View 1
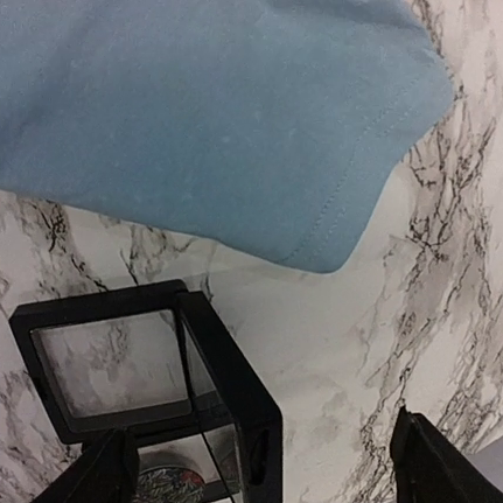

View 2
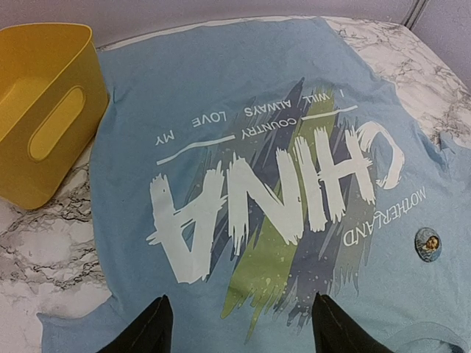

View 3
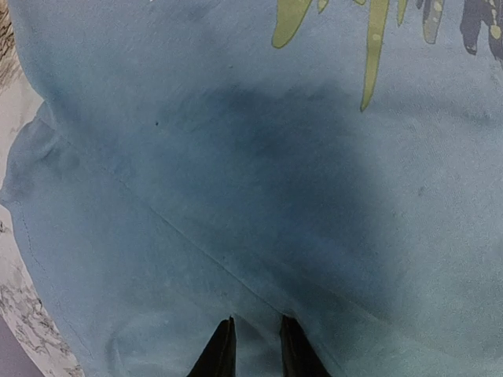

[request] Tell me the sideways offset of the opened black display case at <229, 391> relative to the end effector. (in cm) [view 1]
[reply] left by 0.7 centimeters
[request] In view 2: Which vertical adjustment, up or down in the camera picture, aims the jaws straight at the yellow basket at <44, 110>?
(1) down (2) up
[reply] (2) up
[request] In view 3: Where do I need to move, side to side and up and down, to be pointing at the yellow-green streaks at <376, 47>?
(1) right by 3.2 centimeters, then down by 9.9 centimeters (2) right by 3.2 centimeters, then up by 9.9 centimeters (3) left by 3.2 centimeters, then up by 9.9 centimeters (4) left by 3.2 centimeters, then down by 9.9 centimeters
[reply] (2) right by 3.2 centimeters, then up by 9.9 centimeters
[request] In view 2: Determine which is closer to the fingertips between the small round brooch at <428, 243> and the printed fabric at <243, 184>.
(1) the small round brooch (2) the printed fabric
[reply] (2) the printed fabric
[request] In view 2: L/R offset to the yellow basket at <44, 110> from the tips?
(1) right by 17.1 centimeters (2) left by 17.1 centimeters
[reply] (2) left by 17.1 centimeters
